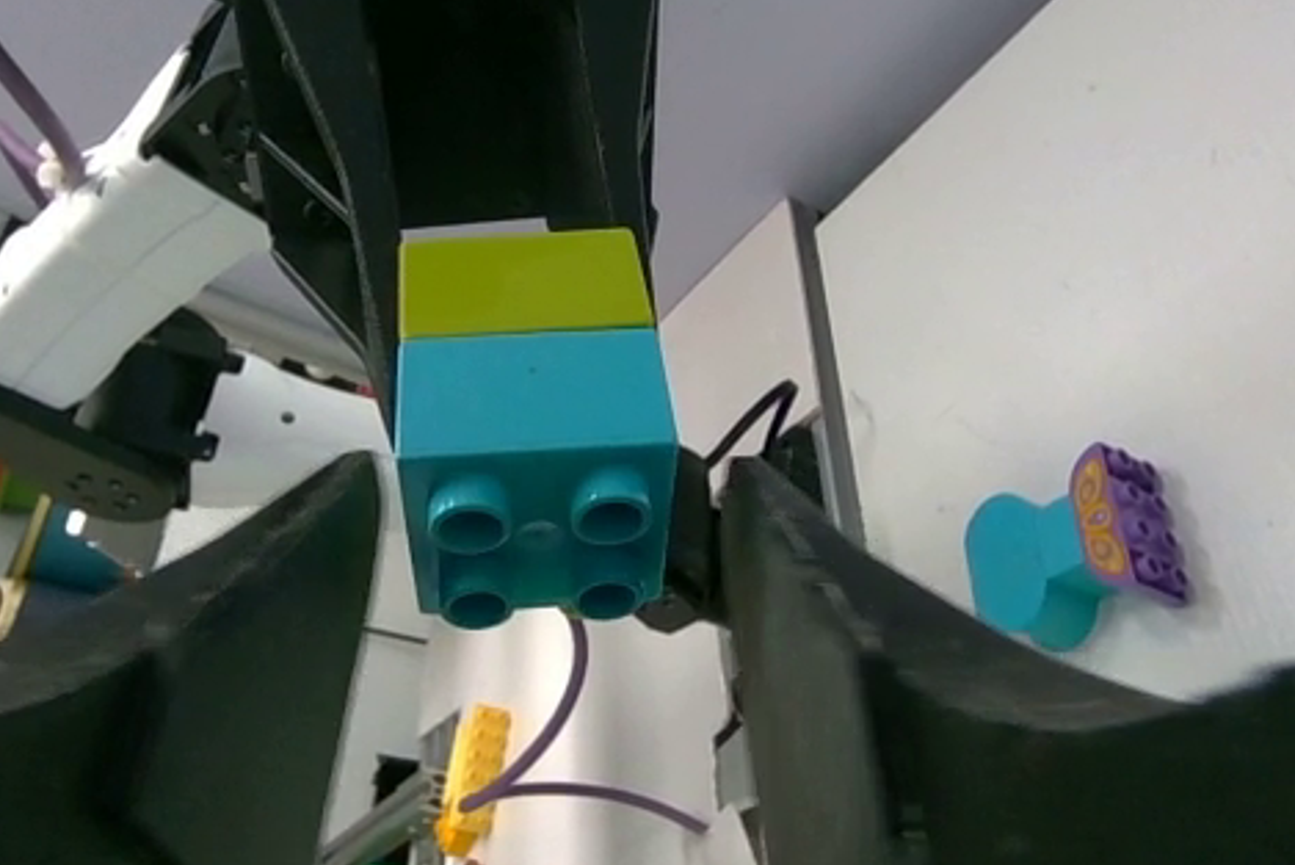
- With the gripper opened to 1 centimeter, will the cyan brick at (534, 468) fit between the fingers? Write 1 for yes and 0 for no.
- 0
